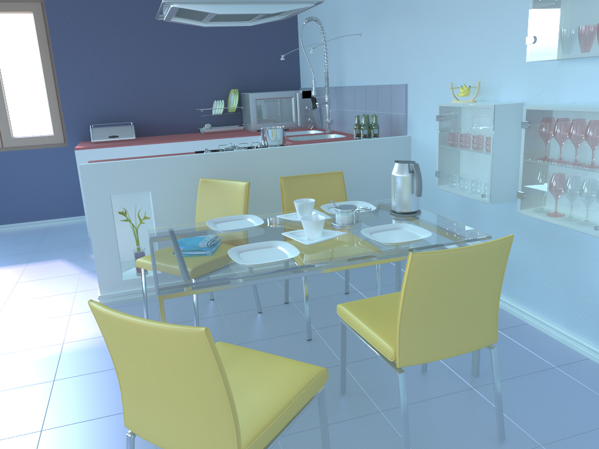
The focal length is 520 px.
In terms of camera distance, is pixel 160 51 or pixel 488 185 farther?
pixel 160 51

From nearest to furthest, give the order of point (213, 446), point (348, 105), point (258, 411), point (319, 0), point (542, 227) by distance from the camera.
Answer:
point (213, 446) < point (258, 411) < point (542, 227) < point (319, 0) < point (348, 105)

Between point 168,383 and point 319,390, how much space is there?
0.47 metres

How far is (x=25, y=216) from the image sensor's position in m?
4.73

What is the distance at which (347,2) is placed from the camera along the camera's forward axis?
395cm

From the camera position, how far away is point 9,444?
5.88 feet

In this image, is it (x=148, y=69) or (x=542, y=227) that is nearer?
(x=542, y=227)

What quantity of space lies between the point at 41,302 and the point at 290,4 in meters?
2.23

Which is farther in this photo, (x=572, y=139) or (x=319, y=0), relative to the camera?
(x=319, y=0)

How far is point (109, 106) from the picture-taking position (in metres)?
4.73

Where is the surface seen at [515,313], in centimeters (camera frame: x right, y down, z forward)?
(106, 44, 254)

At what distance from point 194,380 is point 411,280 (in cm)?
65

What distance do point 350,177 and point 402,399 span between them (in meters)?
1.88

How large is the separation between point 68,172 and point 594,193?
432cm

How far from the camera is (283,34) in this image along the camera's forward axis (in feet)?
16.6

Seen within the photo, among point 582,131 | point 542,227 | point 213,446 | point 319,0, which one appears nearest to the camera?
point 213,446

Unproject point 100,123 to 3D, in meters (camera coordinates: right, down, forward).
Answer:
(-1.82, -0.92, 4.75)

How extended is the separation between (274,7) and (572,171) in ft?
5.92

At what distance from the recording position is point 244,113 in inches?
197

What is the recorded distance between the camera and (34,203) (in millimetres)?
4732

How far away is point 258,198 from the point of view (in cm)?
308

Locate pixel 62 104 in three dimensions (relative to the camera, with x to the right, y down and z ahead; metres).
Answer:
(-2.11, -1.06, 4.61)

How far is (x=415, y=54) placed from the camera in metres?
3.13
